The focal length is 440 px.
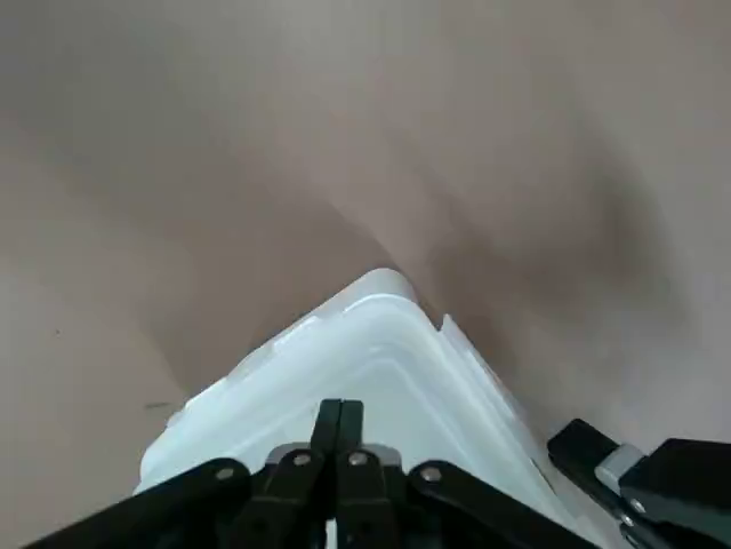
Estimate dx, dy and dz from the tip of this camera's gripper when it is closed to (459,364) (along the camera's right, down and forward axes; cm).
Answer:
(4.5, -1.8, 2.0)

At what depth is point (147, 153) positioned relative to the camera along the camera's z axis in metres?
0.276

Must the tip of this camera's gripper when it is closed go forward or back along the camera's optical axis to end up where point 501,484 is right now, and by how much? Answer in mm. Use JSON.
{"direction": "forward", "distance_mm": 23}

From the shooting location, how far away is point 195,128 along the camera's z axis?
271 mm

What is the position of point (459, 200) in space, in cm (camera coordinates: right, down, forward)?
(5.7, -4.9, 27.3)

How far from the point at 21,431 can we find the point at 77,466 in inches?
1.87

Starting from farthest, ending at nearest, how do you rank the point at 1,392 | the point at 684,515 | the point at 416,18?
the point at 1,392, the point at 416,18, the point at 684,515

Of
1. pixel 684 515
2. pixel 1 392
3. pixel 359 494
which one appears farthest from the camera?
pixel 1 392

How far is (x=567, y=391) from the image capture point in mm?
296

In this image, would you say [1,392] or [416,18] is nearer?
[416,18]

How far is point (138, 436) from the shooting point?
321mm

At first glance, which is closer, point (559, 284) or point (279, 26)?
point (279, 26)

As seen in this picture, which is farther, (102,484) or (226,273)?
(102,484)

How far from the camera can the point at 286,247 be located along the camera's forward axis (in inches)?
11.21

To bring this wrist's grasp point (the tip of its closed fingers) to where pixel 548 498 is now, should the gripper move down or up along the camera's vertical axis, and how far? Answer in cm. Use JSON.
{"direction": "down", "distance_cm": 4.2}

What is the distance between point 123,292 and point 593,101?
0.319 meters

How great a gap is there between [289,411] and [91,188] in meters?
0.218

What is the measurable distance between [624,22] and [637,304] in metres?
0.167

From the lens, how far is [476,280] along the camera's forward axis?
28.3cm

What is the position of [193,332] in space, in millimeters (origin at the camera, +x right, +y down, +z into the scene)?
(-118, 35, 300)

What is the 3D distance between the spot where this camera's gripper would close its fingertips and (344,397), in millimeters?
11

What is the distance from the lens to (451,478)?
9.9 centimetres

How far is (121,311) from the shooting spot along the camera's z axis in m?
0.300

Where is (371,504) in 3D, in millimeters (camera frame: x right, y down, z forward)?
(1, 43, 84)

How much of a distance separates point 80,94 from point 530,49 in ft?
0.890

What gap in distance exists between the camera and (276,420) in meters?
0.166

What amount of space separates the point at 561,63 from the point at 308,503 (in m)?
0.264
